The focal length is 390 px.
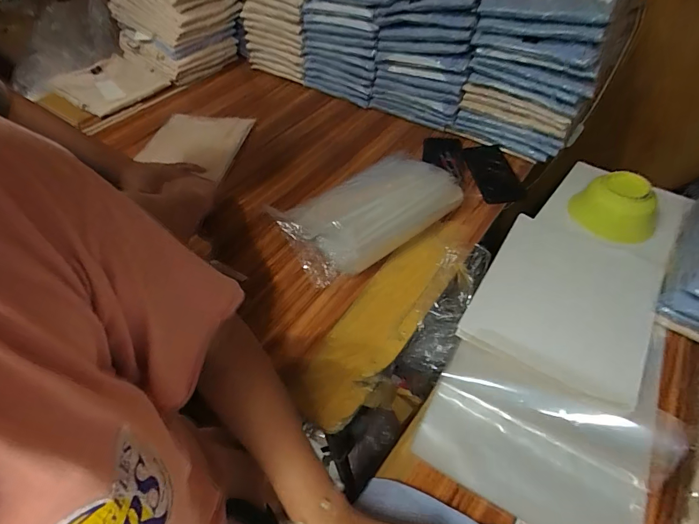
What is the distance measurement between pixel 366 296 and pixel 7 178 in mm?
491

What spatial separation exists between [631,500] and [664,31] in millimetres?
855

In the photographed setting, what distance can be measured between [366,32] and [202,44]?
515mm

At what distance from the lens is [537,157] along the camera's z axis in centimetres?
79.8

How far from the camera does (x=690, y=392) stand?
49.9cm

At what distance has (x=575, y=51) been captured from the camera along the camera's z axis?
651mm

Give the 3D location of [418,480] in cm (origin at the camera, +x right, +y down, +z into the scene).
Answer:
(7.6, 24.0, 43.1)

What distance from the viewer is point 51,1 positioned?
169.6cm

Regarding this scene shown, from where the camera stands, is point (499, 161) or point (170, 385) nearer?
point (170, 385)

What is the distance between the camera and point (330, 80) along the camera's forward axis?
100.8cm

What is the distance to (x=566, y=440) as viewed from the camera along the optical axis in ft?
1.44

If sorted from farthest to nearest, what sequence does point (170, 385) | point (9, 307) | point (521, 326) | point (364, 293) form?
point (364, 293) → point (521, 326) → point (170, 385) → point (9, 307)

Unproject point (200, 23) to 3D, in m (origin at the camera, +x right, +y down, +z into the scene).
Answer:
(-0.375, -0.599, 0.984)

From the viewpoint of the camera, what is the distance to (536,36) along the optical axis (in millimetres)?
672

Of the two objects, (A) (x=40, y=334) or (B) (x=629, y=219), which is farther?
(B) (x=629, y=219)

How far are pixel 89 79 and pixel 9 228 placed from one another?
1.22 meters

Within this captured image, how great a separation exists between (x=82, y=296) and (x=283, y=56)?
1.04 meters

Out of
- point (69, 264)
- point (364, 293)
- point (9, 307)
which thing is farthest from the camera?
point (364, 293)

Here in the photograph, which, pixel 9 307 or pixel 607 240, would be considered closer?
pixel 9 307

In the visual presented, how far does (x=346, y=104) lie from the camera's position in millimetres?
994

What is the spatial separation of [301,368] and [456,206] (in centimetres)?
39.9

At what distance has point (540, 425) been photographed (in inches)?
17.59

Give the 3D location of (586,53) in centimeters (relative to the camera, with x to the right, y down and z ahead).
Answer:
(38.5, -34.0, 63.7)
